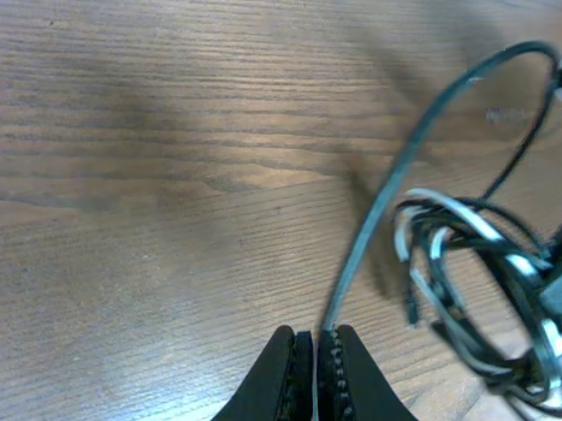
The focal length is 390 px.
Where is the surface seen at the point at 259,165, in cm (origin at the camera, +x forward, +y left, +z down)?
(30.0, 1.6, -3.4)

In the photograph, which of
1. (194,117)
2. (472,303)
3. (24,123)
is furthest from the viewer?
(472,303)

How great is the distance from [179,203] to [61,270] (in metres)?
0.079

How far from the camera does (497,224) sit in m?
0.370

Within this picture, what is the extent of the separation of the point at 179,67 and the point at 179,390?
0.734ft

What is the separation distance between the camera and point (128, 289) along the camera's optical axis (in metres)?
0.249

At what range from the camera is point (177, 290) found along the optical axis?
25.8cm

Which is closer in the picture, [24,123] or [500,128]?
[24,123]

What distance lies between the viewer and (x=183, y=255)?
26.5 cm

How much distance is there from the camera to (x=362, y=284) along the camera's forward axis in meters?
0.304

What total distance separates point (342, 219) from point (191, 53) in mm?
173

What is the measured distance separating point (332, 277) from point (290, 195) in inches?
2.78

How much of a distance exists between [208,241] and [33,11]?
0.631 feet

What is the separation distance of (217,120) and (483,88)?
0.305 m

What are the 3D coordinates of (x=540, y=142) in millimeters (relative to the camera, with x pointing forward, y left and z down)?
(428, -303, -79)

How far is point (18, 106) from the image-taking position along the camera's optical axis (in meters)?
0.255

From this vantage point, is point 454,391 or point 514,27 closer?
point 454,391

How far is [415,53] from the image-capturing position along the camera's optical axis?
0.391 metres

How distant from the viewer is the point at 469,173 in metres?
0.375

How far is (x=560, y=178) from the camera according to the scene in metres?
0.424

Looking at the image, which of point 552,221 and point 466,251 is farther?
point 552,221

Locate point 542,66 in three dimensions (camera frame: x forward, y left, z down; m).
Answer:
(0.468, -0.334, -0.184)

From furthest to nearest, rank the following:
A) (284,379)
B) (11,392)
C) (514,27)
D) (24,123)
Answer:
(514,27) → (24,123) → (11,392) → (284,379)
